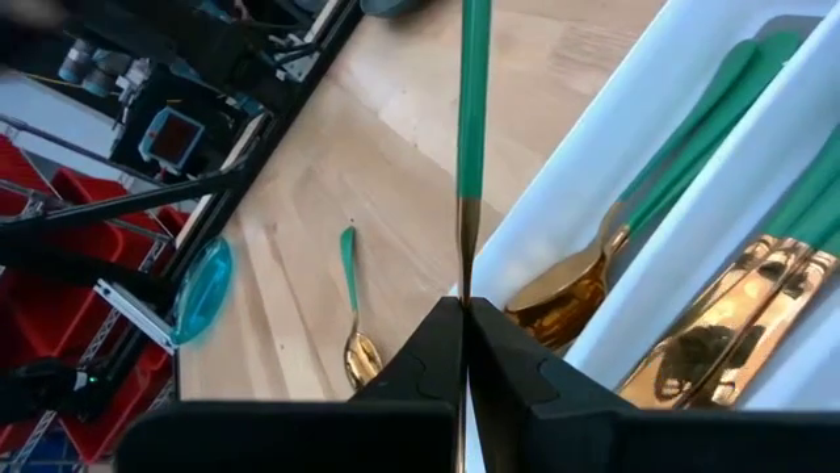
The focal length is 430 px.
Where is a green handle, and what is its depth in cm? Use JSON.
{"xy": [777, 47], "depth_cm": 19.1}
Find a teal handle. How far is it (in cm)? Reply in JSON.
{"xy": [733, 66], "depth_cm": 20.1}
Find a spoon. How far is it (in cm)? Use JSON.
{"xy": [362, 360], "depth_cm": 31.1}
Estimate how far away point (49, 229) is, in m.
0.543
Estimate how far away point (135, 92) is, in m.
2.079
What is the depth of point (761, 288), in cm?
16.2
